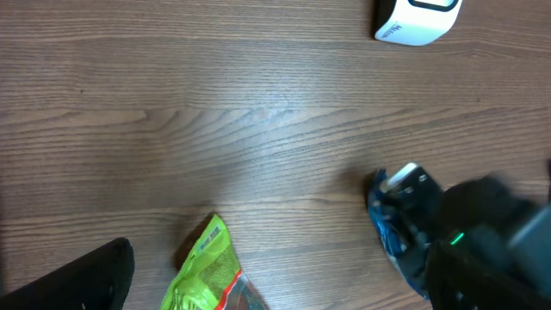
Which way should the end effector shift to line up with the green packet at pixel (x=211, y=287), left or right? left
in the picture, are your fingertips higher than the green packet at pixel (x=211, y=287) yes
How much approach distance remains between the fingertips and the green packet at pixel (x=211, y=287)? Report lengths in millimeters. approx. 141 millimeters
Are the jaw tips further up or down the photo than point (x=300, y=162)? down
